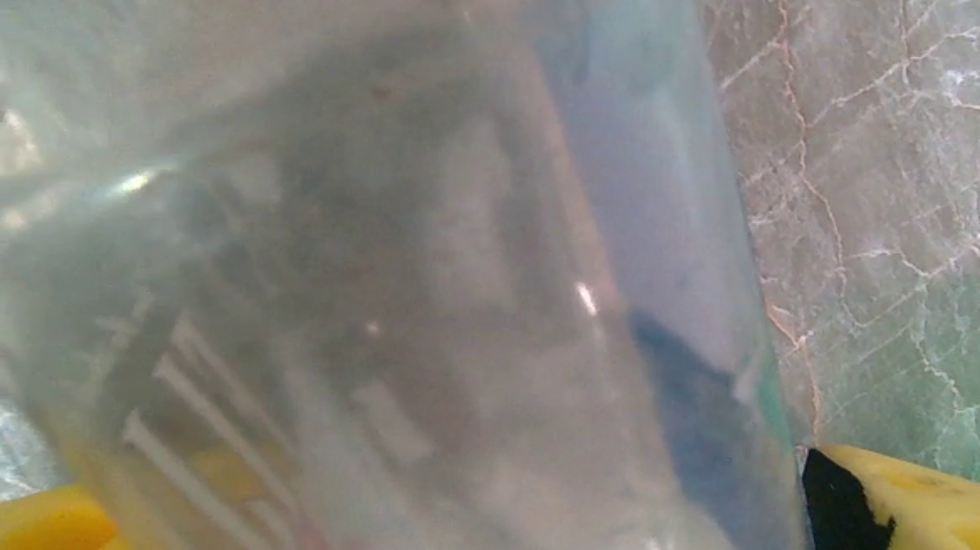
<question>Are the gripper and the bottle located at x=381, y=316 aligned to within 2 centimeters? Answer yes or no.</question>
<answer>No.</answer>
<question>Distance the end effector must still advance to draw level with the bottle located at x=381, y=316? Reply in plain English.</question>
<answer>The bottle located at x=381, y=316 lies ahead of the gripper tips, along the gripper axis, by 0.9 centimeters.</answer>
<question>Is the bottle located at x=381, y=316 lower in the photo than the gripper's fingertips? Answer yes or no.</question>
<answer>No.</answer>
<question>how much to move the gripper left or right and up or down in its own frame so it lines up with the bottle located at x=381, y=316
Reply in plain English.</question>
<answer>The sideways and vertical offset from the gripper's axis to the bottle located at x=381, y=316 is 2.2 centimeters left and 2.2 centimeters up.</answer>
